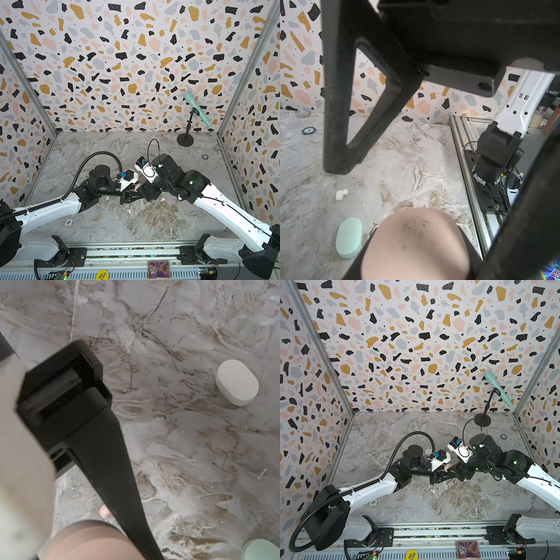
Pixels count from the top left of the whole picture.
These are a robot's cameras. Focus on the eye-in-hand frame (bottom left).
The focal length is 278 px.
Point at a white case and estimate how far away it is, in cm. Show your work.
Location: (236, 382)
Opposite edges: (219, 365), (253, 399)
Apparent span = sqrt((253 - 219)^2 + (399 - 365)^2) = 48 px
True span: about 5.9 cm
Distance = focal length * true span / apparent span = 278 * 5.9 / 48 = 34.2 cm
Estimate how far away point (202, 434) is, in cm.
36.8
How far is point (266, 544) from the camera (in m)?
0.30
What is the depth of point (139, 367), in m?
0.40
